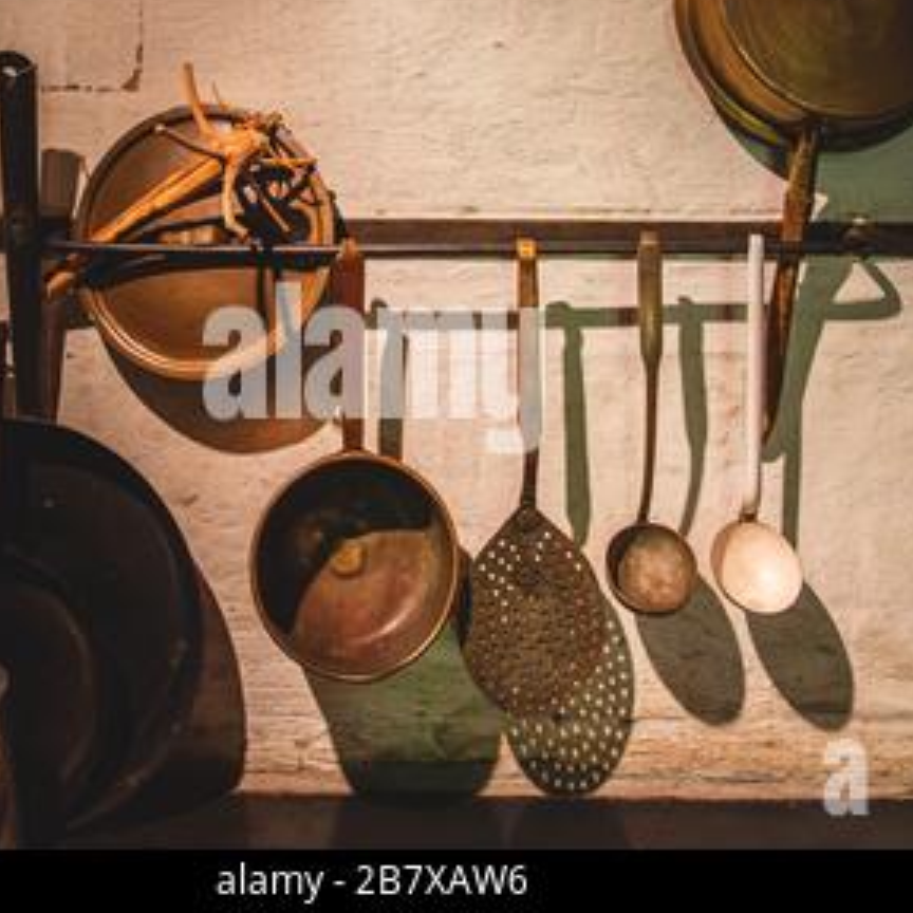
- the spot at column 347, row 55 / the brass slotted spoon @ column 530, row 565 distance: 0.50 m
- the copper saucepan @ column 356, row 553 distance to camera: 1.04 m
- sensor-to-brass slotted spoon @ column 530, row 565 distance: 1.04 m
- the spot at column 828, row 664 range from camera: 1.07 m
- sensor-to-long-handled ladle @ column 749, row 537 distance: 1.03 m
